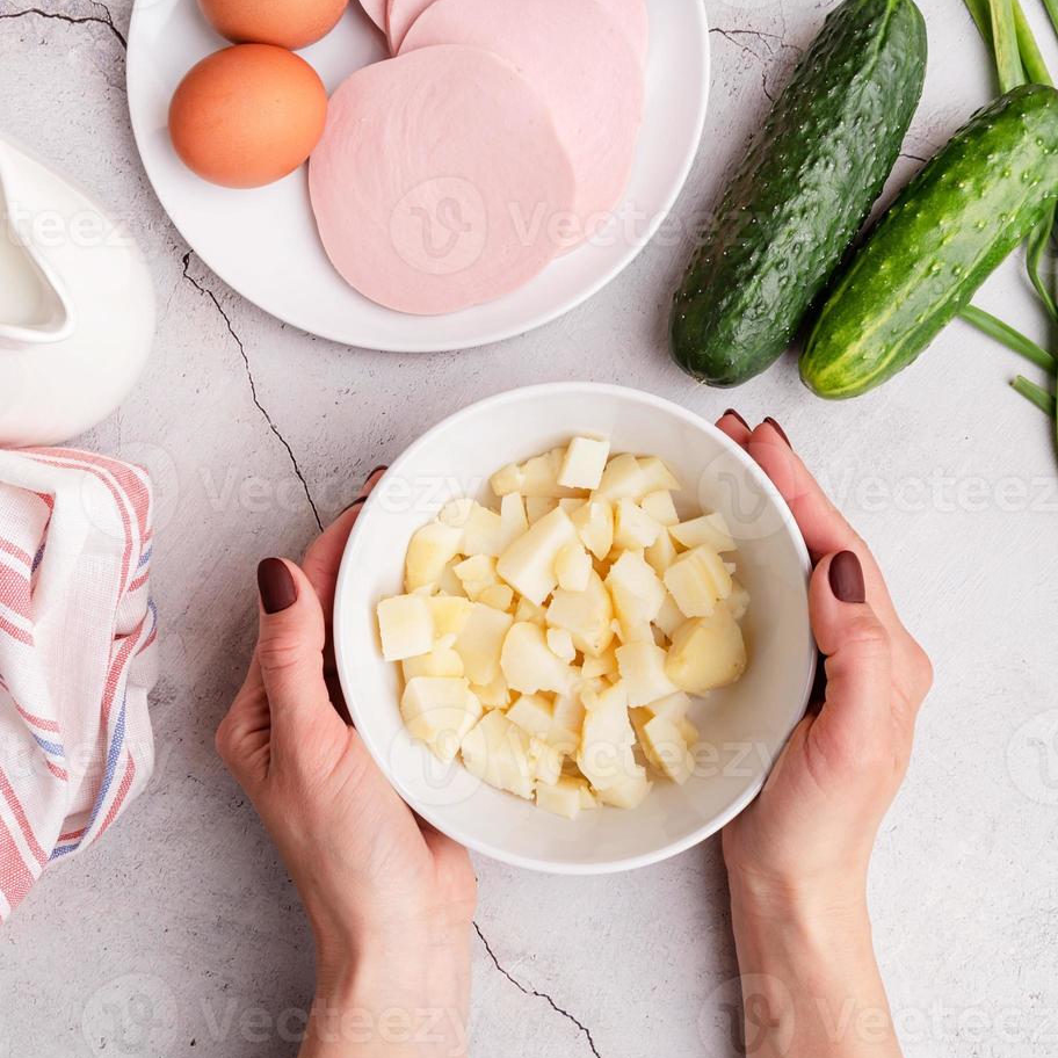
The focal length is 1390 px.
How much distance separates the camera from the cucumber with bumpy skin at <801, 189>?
Approx. 0.490 meters
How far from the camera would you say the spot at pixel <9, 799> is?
Approx. 0.489 meters
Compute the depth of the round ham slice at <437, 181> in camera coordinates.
Approx. 0.499 meters
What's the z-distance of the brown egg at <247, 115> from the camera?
Approx. 0.473 meters
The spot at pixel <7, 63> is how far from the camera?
Approx. 0.534 meters
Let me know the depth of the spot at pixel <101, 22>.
Approx. 0.532 meters
